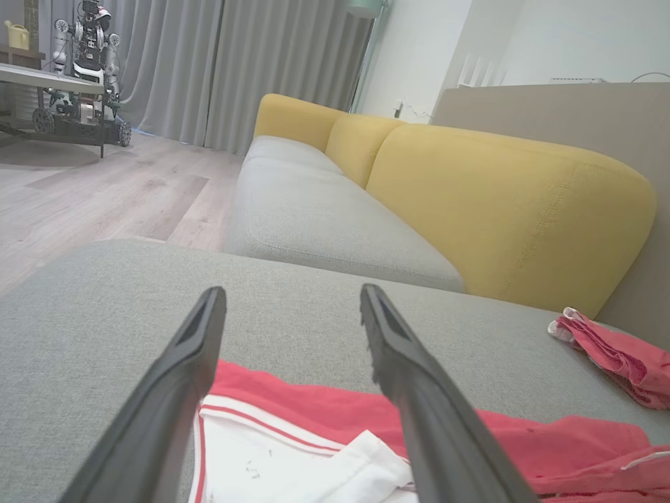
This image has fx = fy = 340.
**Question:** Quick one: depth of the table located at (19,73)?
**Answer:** 141.7cm

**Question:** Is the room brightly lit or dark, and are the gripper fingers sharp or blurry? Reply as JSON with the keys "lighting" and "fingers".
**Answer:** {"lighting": "bright", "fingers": "blurry"}

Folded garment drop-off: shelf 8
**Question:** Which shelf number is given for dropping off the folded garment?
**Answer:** The folded garment should go on shelf 8.

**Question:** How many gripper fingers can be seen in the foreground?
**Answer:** There are two gripper fingers in the foreground.

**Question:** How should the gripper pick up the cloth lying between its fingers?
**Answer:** Pinch a fold gently and lift slowly.

